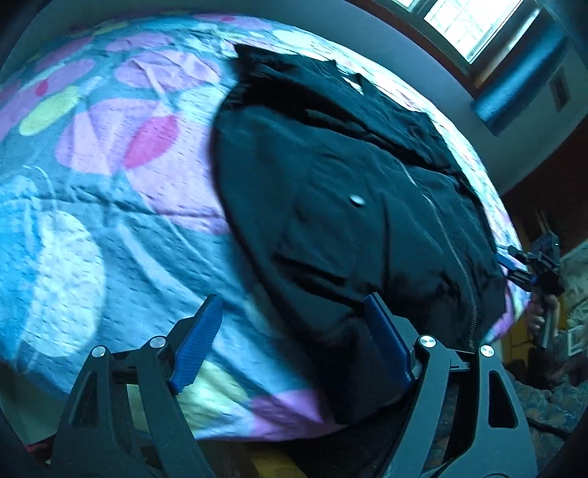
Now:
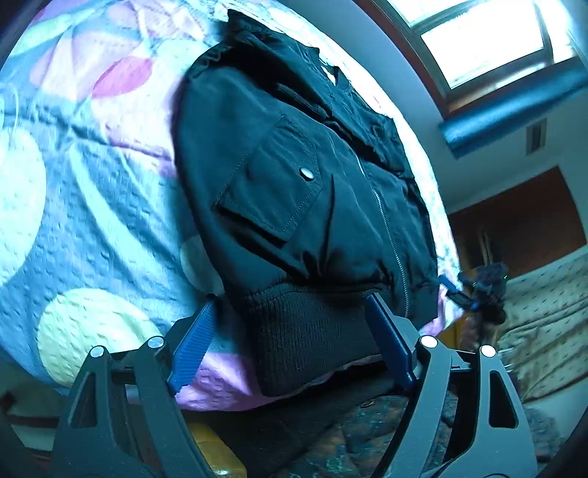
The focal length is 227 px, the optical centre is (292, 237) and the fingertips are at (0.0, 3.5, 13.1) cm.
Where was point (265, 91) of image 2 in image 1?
[296, 121]
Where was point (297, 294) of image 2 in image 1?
[364, 327]
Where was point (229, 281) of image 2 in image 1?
[297, 326]
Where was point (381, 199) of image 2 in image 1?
[435, 204]
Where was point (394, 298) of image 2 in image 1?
[461, 308]
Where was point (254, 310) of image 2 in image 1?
[323, 350]
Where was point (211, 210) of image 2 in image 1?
[270, 261]
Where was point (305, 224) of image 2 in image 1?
[363, 253]
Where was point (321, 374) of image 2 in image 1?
[392, 396]
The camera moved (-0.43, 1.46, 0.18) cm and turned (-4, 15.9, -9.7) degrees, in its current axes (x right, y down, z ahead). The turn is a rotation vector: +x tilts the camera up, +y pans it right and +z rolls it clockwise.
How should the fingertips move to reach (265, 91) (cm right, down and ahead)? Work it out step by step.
In image 1: (296, 121)
Lens distortion: too large to triangulate
Depth by eye ≈ 20.5 cm
Right of the camera ≈ -2.9 cm
Down from the camera ≈ -15.5 cm
From the fingertips = (right, down, depth) - fingertips = (-2.9, -15.5, 20.5) - (0.0, 3.5, 13.1) = (-2.9, -19.0, 7.4) cm
Is that point where the fingertips would close? no
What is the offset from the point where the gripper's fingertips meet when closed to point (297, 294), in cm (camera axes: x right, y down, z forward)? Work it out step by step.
In image 1: (364, 327)
Lens distortion: too large to triangulate
Depth by eye ≈ 13.5 cm
Right of the camera = (x - centre x) × depth / focal length = (297 - 292) × 13.5 / 227 = 0.3 cm
Down from the camera = (y - centre y) × depth / focal length = (294 - 237) × 13.5 / 227 = 3.4 cm
From the fingertips = (right, down, depth) - fingertips = (0.3, 3.4, 13.5) - (0.0, 3.5, 13.1) = (0.3, -0.1, 0.4) cm
Is that point where the fingertips would close? yes
